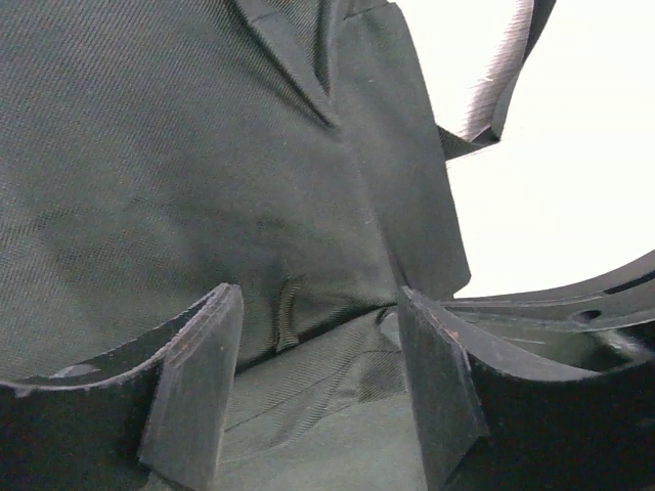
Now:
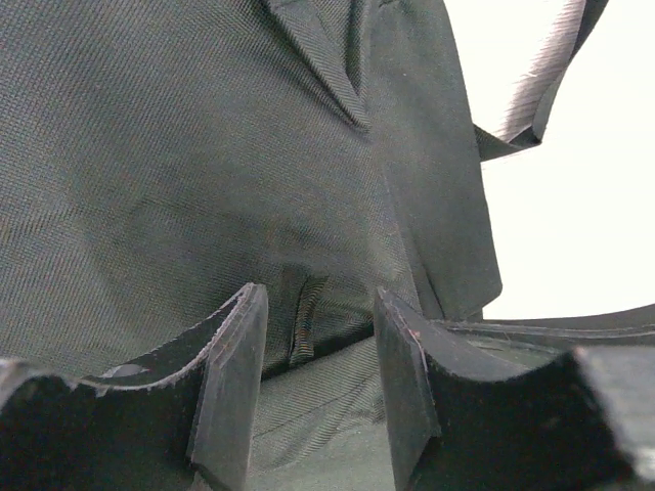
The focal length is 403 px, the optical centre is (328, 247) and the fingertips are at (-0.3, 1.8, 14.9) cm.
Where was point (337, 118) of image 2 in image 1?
[310, 120]
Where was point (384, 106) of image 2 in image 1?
[352, 109]
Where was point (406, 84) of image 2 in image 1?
[372, 89]
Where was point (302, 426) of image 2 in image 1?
[293, 406]
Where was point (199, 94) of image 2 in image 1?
[184, 100]
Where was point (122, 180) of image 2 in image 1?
[115, 179]
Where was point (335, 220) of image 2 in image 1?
[317, 215]
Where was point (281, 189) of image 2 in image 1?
[264, 187]
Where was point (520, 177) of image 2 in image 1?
[484, 173]
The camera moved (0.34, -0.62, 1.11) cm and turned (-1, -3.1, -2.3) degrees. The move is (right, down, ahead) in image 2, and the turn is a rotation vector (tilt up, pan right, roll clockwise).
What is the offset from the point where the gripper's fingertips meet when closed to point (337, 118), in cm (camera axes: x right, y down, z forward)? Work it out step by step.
Same point in image 1: (310, 120)
Lens distortion: small
Without the rotation = (310, 120) rotated by (1, 3.1, 2.3) degrees = (337, 112)
Shift in y = 112 - 118 = -6 px, too small to triangulate
Estimated depth ~ 16.3 cm
Right of the camera = (x - centre x) * depth / focal length = (337 - 328) * 16.3 / 403 = 0.4 cm
Down from the camera = (y - centre y) * depth / focal length = (118 - 247) * 16.3 / 403 = -5.2 cm
Offset = (right, down, depth) - fingertips = (0.4, -5.2, 16.3) - (-0.3, 1.8, 14.9) = (0.7, -7.0, 1.4) cm
Between the fingers? no
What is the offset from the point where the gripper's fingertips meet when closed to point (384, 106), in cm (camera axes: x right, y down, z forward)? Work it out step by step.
Same point in image 1: (352, 109)
Lens distortion: small
Without the rotation = (352, 109) rotated by (1, 3.1, 2.3) degrees = (380, 102)
Shift in x = 380 - 384 = -4 px, too small to triangulate
Estimated depth ~ 18.0 cm
Right of the camera = (x - centre x) * depth / focal length = (384 - 328) * 18.0 / 403 = 2.5 cm
Down from the camera = (y - centre y) * depth / focal length = (106 - 247) * 18.0 / 403 = -6.3 cm
Offset = (right, down, depth) - fingertips = (2.5, -6.3, 18.0) - (-0.3, 1.8, 14.9) = (2.8, -8.1, 3.1) cm
Between the fingers? no
